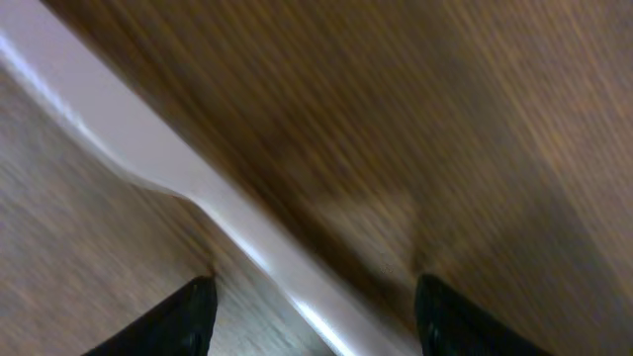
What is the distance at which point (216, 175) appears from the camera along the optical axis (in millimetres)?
97

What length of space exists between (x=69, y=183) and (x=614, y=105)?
180 millimetres

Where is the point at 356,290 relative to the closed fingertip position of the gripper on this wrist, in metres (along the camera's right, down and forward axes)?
(0.014, 0.004, 0.013)

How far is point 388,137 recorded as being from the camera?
0.103m

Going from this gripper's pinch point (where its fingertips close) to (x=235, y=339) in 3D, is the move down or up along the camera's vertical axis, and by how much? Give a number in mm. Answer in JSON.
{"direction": "down", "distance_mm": 21}

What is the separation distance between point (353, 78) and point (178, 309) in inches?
3.10

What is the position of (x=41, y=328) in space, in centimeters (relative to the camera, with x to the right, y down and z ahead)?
(-8.8, 4.7, 10.1)

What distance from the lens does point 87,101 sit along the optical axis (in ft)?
0.299

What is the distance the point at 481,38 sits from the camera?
0.102 meters

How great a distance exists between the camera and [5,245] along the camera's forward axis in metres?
0.096

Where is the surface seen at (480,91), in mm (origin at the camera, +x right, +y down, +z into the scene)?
(53, -29, 105)

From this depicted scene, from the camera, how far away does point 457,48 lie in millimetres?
102

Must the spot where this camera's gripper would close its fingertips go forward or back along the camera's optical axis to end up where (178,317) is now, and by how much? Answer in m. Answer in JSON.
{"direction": "back", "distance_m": 0.023}

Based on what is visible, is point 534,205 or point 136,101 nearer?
point 136,101

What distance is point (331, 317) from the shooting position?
105mm

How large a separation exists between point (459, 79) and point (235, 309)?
105mm

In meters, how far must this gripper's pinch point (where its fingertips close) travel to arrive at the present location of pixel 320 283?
0.009

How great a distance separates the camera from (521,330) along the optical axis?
118 mm

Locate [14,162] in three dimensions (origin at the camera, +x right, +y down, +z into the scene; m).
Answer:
(-0.089, -0.005, 0.093)

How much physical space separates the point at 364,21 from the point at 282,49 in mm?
26

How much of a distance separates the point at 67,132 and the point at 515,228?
0.148 m

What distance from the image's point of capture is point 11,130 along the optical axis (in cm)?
9.2

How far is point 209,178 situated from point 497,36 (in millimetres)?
102
